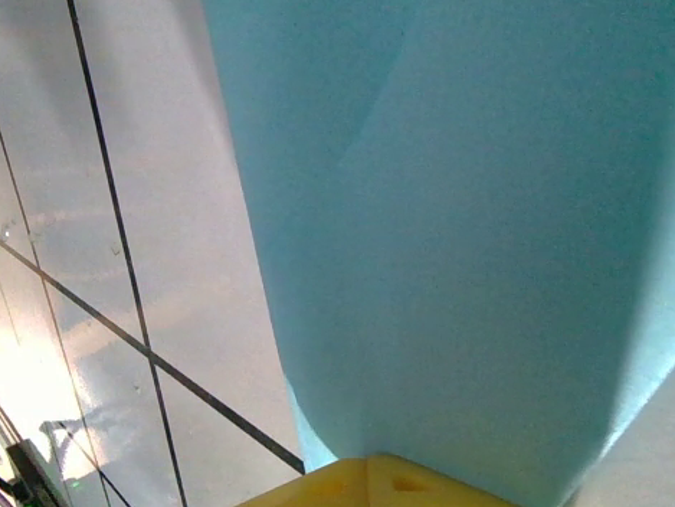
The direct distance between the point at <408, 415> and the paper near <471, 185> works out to 37 millimeters.
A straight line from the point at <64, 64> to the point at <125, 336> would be 77 millimeters long.
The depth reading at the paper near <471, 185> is 63 millimeters.
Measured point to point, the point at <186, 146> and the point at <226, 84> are 21 millimeters apart.
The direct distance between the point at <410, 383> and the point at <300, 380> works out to 29 millimeters.
